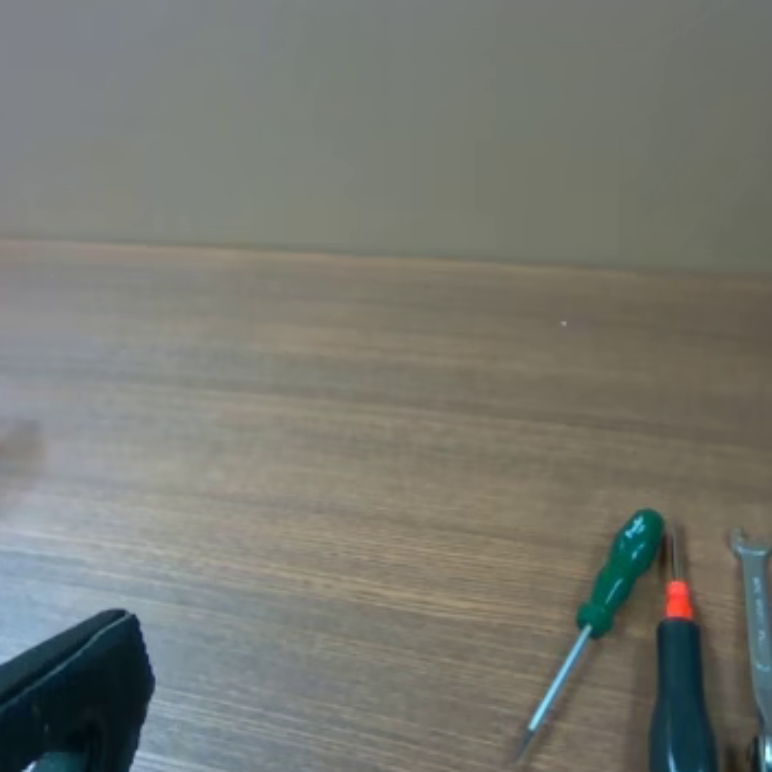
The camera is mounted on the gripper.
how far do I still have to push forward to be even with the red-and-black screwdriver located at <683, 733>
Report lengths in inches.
4 inches.
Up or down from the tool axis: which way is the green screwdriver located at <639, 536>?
Down.
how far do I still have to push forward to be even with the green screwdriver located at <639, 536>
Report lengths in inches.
8 inches.
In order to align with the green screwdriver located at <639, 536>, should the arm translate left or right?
Right.
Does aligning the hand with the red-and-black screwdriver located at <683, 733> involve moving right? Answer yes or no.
Yes.
